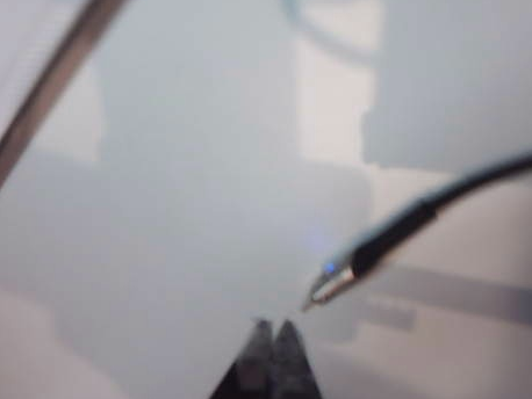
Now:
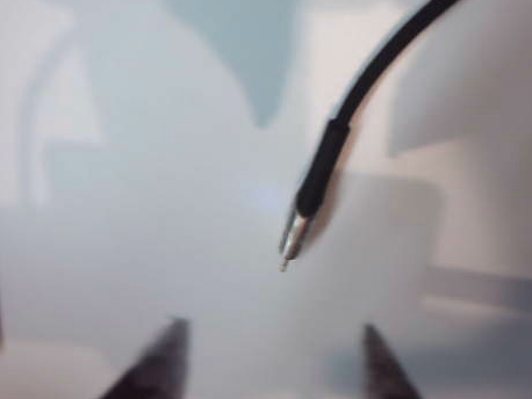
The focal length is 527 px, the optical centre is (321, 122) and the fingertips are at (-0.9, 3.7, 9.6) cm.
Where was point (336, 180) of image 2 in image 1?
[395, 249]
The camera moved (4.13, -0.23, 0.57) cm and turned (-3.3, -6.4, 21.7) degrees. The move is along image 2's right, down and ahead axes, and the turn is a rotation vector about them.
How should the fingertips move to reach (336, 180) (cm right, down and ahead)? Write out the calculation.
Same point in image 1: (395, 249)
Lens distortion: small
With the camera's turn undone = (395, 249) rotated by (3.3, 6.4, -21.7) degrees = (491, 173)
Parallax in x = 491 - 336 = 155 px
Pixels from centre = 491 - 321 = 170 px
Depth = (focal length × move right - pixels from centre × move ahead) / parallax = (527 × 4.13 - 170 × 0.57) / 155 = (2176.51 - 96.9) / 155 = 2079.61 / 155 = 13.4 cm
Right of the camera = (x - centre x) × depth / focal length = (336 - 321) × 13.4 / 527 = 0.4 cm
Down from the camera = (y - centre y) × depth / focal length = (180 - 122) × 13.4 / 527 = 1.5 cm
From the fingertips = (right, down, depth) - fingertips = (0.4, 1.5, 13.4) - (-0.9, 3.7, 9.6) = (1.3, -2.2, 3.8) cm
Between the fingers? no
